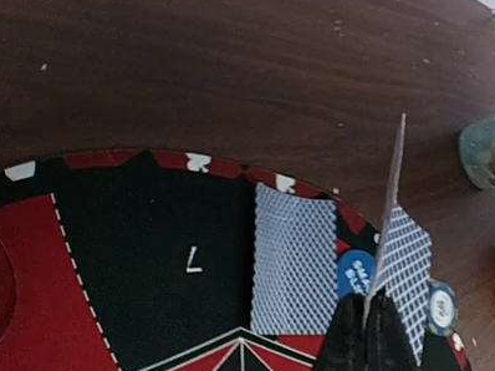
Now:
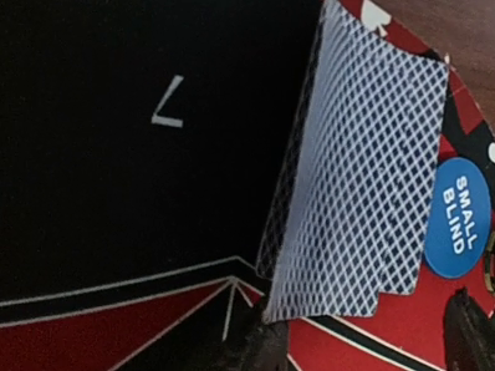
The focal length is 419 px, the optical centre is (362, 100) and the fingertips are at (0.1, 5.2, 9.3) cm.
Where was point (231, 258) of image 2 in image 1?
[238, 328]
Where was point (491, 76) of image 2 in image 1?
[372, 189]
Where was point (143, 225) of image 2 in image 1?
[194, 321]
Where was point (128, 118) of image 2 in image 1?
[175, 272]
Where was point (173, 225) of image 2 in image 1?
[208, 318]
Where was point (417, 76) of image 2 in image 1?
[316, 211]
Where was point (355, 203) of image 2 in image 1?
[293, 290]
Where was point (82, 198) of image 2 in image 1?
[163, 314]
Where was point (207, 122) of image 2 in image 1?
[212, 265]
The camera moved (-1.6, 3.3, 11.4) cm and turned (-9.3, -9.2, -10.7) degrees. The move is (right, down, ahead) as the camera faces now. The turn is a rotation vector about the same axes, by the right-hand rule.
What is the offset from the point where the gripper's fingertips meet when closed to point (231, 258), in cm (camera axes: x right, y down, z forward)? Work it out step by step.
In image 1: (238, 328)
Lens distortion: too large to triangulate
Depth by eye ≈ 10.1 cm
Right of the camera ≈ -3.4 cm
Down from the camera ≈ 4.1 cm
Offset = (right, down, depth) - fingertips = (-3.4, 4.1, 10.1) - (0.1, 5.2, 9.3) = (-3.5, -1.1, 0.8) cm
Would the fingertips close on that exact spot? maybe
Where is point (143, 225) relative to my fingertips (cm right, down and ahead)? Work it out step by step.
In image 1: (194, 321)
Lens distortion: too large to triangulate
Depth by eye ≈ 8.8 cm
Right of the camera ≈ -5.2 cm
Down from the camera ≈ 3.0 cm
Offset = (right, down, depth) - fingertips = (-5.2, 3.0, 8.8) - (0.1, 5.2, 9.3) = (-5.3, -2.2, -0.5) cm
Would the fingertips close on that exact spot? no
